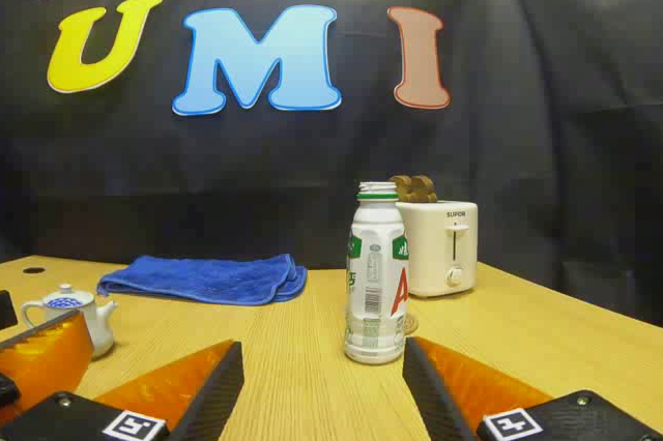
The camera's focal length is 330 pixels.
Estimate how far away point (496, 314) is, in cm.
39.9
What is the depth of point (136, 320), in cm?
37.4
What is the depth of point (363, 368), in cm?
29.6
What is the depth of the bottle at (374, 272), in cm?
31.9
